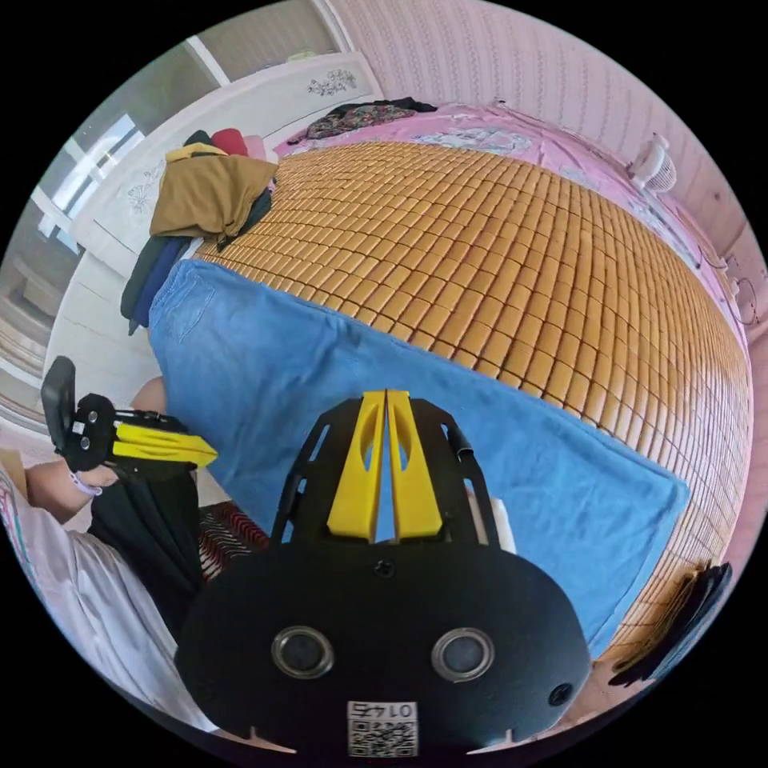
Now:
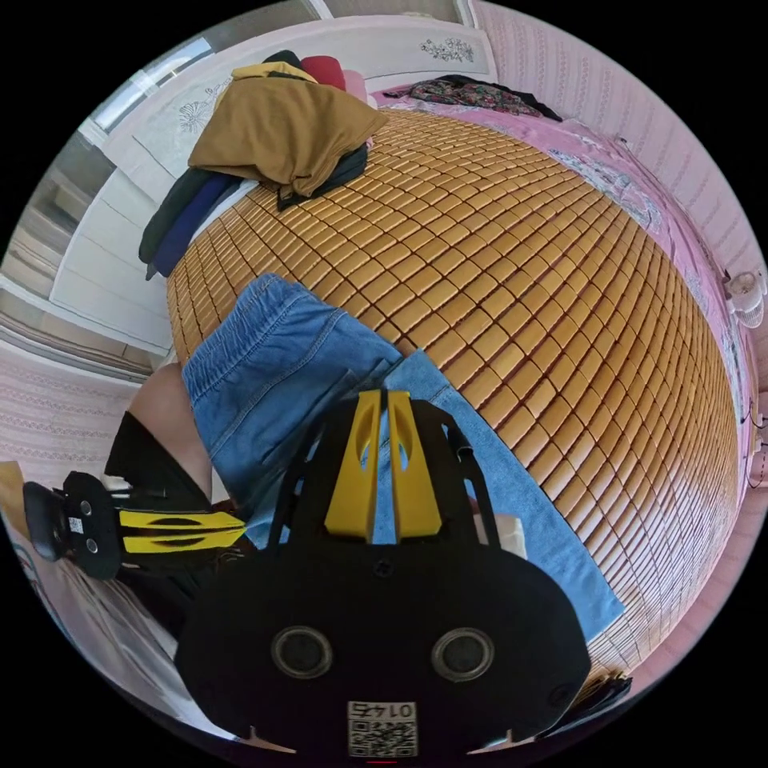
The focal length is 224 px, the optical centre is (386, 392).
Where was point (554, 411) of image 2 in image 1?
[410, 280]
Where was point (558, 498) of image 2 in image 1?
[440, 333]
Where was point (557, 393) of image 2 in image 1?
[409, 270]
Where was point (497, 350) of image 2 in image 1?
[354, 264]
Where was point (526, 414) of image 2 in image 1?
[384, 289]
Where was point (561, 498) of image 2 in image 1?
[443, 333]
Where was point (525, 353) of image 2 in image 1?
[376, 258]
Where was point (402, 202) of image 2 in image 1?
[292, 216]
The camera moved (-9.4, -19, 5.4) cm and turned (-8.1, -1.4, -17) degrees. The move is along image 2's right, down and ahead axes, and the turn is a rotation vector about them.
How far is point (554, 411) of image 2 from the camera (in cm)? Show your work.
Match in image 1: (410, 280)
Lens distortion: too large to triangulate
Estimated depth ≈ 20.0 cm
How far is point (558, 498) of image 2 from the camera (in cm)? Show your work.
Match in image 1: (440, 333)
Lens distortion: too large to triangulate
Estimated depth ≈ 18.0 cm
